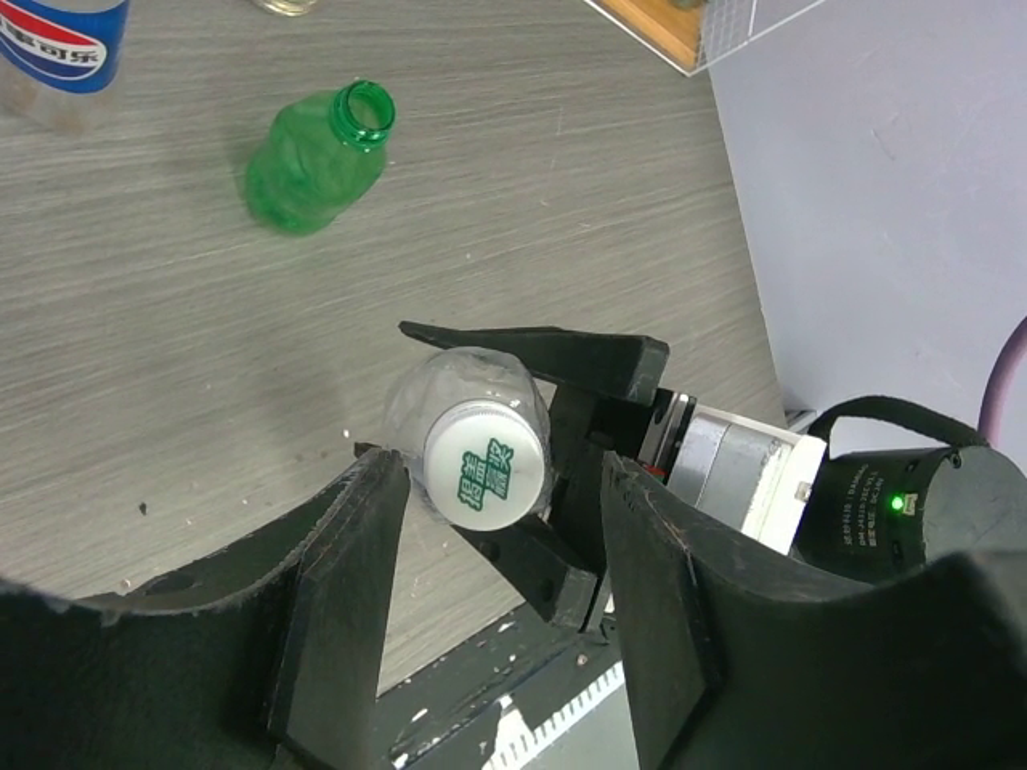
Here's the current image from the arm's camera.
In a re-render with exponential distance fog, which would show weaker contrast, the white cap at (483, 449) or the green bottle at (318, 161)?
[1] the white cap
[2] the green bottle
2
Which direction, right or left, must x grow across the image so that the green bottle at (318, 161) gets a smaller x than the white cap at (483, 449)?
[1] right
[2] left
1
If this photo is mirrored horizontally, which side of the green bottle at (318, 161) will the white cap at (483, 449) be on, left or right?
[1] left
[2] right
1
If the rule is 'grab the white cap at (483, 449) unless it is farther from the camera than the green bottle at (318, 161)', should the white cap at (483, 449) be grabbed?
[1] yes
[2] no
1
